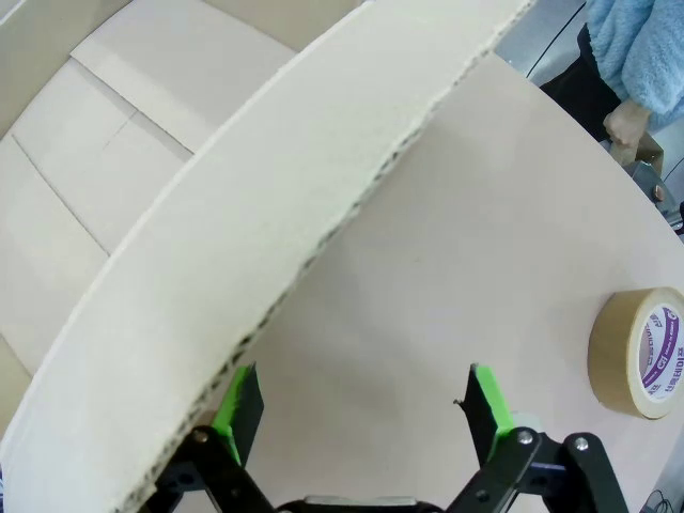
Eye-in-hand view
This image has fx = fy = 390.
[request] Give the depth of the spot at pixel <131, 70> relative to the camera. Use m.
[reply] approx. 0.268 m
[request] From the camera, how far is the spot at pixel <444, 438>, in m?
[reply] approx. 0.249 m
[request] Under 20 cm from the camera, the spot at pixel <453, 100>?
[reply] no
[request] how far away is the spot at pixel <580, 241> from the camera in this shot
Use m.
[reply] approx. 0.287 m
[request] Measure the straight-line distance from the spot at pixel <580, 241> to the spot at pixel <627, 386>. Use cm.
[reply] approx. 13.1 cm
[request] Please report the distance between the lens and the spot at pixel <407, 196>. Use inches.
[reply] approx. 10.9 in
